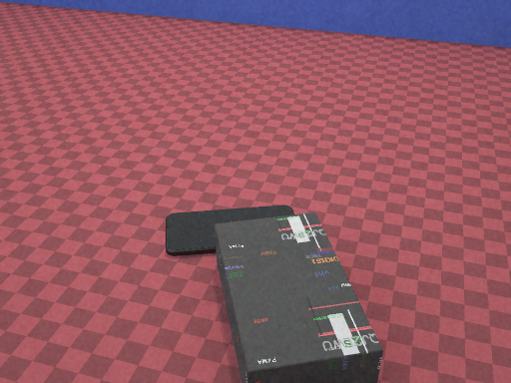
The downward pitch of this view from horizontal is 33°.
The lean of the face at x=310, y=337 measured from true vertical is 90°.
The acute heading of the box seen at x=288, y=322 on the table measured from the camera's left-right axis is 79°.
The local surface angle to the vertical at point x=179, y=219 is 90°.
